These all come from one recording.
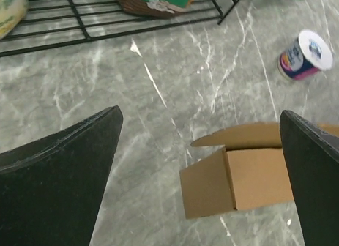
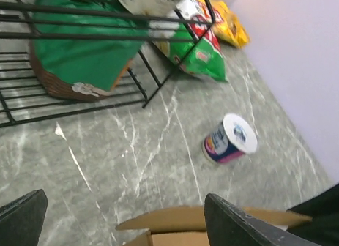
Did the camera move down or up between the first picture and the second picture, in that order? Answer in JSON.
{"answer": "up"}
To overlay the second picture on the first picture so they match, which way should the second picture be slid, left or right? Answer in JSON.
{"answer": "right"}
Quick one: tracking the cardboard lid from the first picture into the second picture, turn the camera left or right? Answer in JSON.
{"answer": "left"}
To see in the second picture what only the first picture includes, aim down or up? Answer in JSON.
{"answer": "down"}
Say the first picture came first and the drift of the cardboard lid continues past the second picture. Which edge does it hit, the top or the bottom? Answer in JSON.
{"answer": "the bottom"}
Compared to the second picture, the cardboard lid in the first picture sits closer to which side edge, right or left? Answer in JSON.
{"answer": "right"}
